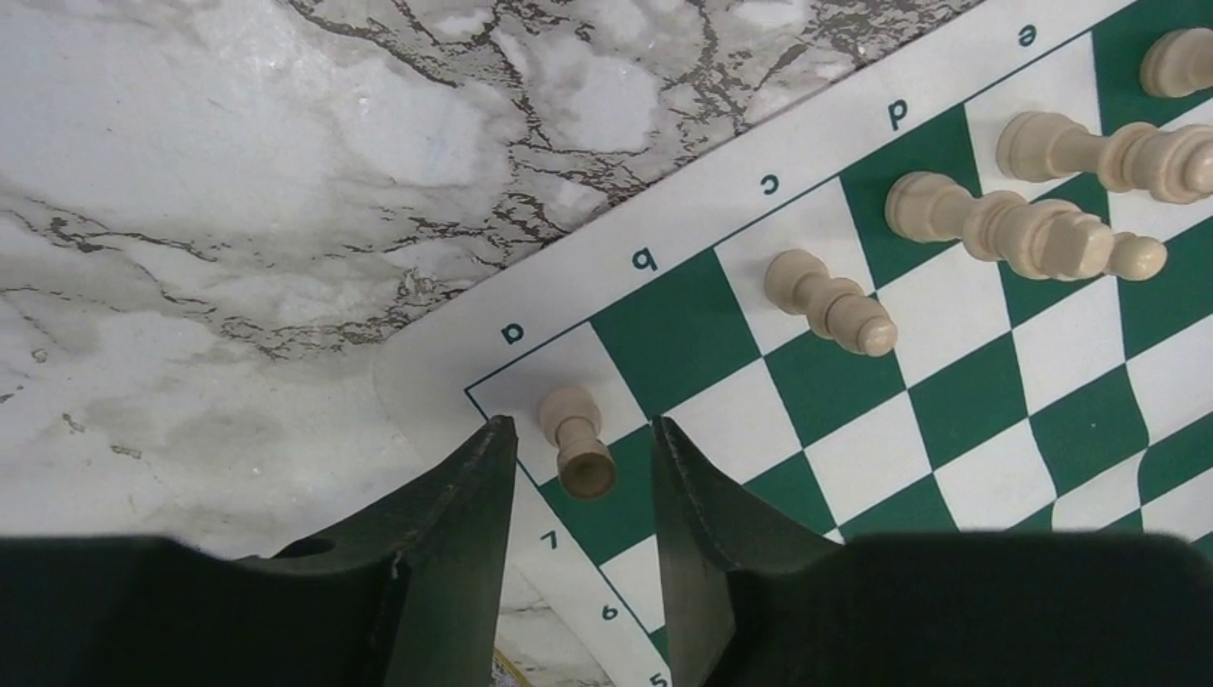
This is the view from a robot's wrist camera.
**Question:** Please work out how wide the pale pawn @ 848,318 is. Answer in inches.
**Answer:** Something like 0.6 in.

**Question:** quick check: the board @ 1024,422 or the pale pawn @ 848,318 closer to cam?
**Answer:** The nearer one is the pale pawn.

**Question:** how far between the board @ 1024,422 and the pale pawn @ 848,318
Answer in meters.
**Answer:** Around 0.116 m.

